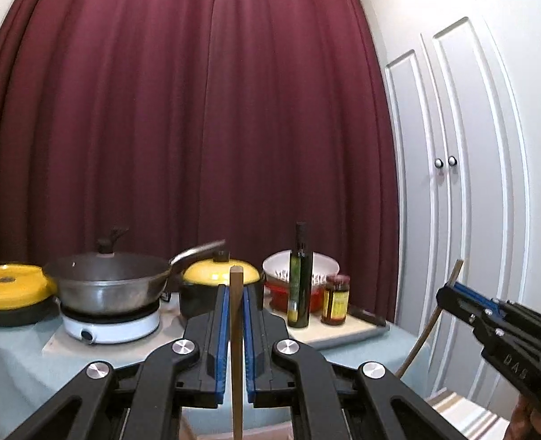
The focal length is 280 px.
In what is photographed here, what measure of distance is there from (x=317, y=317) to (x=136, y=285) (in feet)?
1.640

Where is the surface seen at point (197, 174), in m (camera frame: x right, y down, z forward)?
(-0.262, -0.166, 0.959)

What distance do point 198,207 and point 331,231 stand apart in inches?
20.99

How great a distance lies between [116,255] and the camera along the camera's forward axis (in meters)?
0.583

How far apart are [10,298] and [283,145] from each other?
3.395 feet

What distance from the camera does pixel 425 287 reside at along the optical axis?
1.000 meters

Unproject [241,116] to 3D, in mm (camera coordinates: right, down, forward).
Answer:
(-100, -386, 979)

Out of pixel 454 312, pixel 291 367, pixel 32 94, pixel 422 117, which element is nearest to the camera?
pixel 291 367

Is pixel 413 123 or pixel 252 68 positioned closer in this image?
pixel 252 68

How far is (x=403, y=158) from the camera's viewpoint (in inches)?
44.75

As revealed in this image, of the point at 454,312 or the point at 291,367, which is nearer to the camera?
the point at 291,367

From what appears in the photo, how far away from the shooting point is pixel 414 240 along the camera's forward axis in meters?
1.083

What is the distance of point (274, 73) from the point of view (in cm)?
104.1

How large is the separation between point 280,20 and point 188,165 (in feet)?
2.633

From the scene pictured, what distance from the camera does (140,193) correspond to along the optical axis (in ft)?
2.910

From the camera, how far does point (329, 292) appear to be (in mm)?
691

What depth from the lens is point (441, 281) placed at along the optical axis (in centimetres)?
92.0

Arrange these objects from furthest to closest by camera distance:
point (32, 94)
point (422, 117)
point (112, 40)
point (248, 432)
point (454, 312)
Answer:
point (422, 117) → point (112, 40) → point (32, 94) → point (248, 432) → point (454, 312)

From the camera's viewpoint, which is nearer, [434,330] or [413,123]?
[434,330]

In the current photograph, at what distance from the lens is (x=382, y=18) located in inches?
43.07

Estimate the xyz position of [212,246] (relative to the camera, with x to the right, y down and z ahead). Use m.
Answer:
(-0.170, 0.077, 0.801)

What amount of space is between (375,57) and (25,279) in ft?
5.078

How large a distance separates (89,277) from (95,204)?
511 millimetres
